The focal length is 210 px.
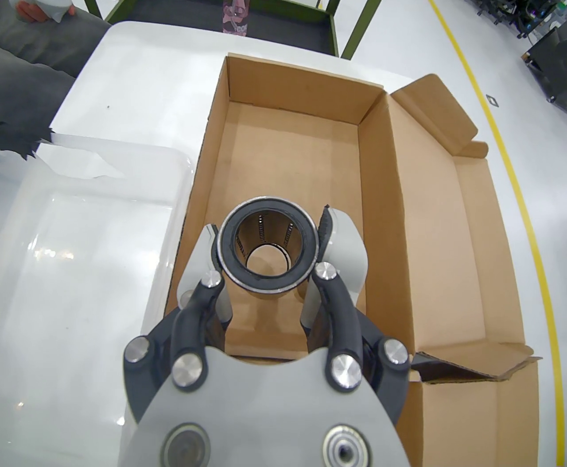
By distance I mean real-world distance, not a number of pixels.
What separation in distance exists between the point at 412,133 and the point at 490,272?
24.8 cm

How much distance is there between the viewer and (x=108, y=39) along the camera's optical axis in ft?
1.06

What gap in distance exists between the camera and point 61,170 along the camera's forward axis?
0.20 metres

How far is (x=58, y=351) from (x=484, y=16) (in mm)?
4611

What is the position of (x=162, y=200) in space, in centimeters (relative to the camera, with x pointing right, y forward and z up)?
(-13.5, 24.7, 2.9)

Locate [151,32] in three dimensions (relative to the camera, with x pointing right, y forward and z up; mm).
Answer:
(-215, 338, 331)

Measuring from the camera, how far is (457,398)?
0.19m

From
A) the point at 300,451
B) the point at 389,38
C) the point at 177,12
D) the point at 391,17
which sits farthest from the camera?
the point at 391,17

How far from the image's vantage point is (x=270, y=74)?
27.0 cm

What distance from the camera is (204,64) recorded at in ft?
1.09

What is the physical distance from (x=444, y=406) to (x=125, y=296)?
33.5 cm

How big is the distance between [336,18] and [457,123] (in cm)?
188.3

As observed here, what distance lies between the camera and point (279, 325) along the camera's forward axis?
231 mm

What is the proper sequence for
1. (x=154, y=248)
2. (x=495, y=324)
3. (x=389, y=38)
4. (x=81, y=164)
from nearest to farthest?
(x=81, y=164)
(x=154, y=248)
(x=495, y=324)
(x=389, y=38)

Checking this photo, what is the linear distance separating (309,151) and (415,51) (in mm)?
2069

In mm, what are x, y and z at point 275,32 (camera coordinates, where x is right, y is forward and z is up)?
(-7, 670, 642)

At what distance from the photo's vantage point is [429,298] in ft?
0.67

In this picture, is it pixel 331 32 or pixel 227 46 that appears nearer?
pixel 227 46

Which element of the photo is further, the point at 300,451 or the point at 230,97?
the point at 230,97

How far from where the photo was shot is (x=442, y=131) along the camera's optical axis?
1.064 feet

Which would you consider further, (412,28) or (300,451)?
(412,28)

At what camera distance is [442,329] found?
0.676ft

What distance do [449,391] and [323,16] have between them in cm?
103.4
